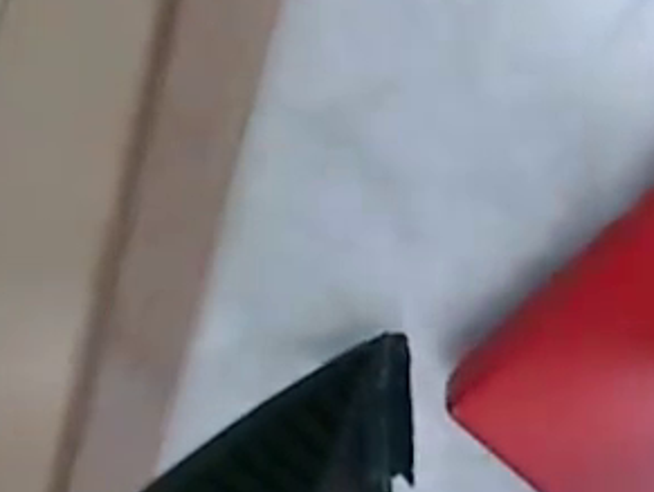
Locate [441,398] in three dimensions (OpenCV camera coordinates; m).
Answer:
(0.016, 0.021, 0.142)

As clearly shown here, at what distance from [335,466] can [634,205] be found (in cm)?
5.0

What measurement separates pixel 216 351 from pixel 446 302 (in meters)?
0.032

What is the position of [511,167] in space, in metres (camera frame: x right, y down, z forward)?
(0.024, -0.010, 0.129)

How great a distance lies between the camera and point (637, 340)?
12.3 cm

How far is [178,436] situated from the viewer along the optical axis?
0.149 metres

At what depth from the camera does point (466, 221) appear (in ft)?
0.433

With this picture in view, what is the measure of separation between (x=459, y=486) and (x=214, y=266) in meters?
0.047

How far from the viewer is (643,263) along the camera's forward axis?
120mm

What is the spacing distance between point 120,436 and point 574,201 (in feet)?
0.234

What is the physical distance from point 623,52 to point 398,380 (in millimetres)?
48

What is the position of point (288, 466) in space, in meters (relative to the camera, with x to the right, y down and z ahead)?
(-0.004, 0.022, 0.105)

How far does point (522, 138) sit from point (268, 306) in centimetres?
4.1

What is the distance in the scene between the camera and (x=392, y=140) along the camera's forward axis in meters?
0.130

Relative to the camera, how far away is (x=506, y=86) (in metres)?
0.125

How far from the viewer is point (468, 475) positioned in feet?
0.477

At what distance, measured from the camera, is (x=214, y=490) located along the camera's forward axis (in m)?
0.101

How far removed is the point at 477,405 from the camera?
127 millimetres
